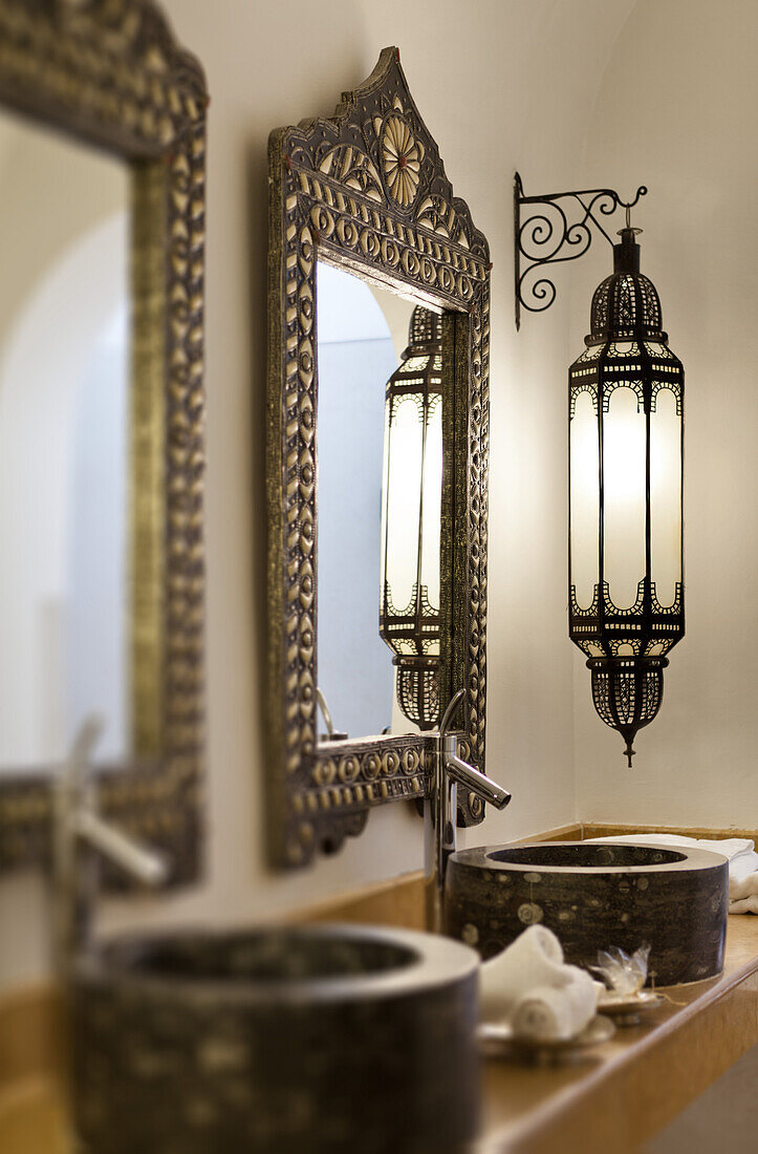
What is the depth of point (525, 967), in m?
1.082
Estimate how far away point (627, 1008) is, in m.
1.167
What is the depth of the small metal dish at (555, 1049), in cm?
104.7
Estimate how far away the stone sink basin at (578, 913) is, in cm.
130.2
